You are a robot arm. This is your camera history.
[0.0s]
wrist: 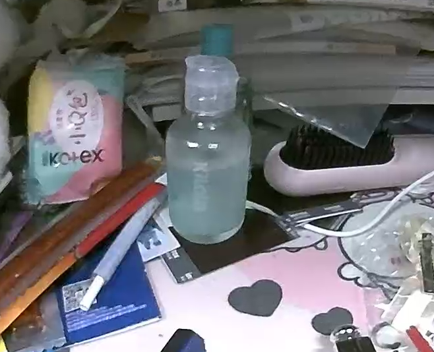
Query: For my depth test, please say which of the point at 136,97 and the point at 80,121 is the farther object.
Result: Probably the point at 136,97.
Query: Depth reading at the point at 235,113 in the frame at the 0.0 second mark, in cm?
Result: Its depth is about 22.1 centimeters.
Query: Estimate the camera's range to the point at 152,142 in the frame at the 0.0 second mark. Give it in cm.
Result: Roughly 31.7 centimeters from the viewpoint.
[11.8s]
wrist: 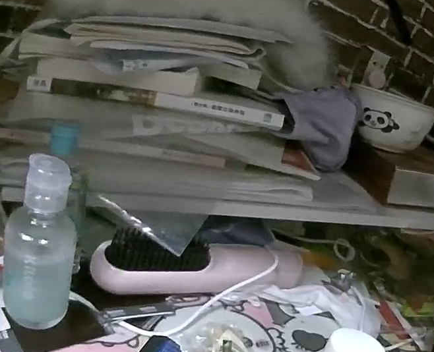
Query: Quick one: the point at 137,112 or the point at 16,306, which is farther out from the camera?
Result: The point at 137,112 lies farther out.
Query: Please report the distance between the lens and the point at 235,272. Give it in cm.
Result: Roughly 33.1 centimeters from the viewpoint.
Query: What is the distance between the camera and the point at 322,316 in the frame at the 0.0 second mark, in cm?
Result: I'd estimate 19.5 centimeters.
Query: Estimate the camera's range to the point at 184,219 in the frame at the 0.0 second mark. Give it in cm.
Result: 23.6 centimeters.
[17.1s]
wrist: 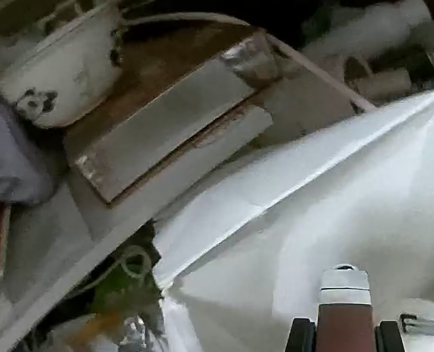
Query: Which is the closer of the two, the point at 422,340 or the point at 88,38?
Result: That's the point at 422,340.
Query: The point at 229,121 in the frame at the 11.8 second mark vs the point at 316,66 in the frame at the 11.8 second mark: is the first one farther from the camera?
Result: Nope.
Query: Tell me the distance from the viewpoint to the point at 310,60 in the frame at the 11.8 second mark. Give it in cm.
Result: Roughly 50.0 centimeters.
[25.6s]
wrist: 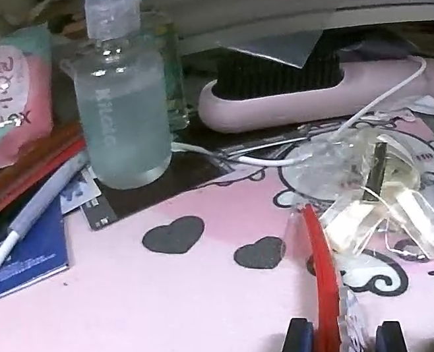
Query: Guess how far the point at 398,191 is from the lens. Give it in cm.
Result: I'd say 16.8 centimeters.
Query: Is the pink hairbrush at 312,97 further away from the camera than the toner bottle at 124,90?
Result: Yep.
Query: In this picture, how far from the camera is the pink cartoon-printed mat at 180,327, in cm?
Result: That's 14.0 centimeters.
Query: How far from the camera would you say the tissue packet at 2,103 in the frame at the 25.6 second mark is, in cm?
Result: Roughly 23.8 centimeters.
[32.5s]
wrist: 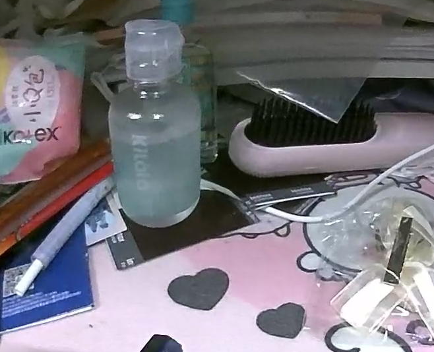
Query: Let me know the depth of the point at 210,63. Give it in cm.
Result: Estimated at 26.5 centimeters.
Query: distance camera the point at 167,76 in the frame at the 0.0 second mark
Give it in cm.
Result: Close to 32.0 centimeters.
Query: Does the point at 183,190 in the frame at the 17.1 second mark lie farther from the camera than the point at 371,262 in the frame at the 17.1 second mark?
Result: Yep.
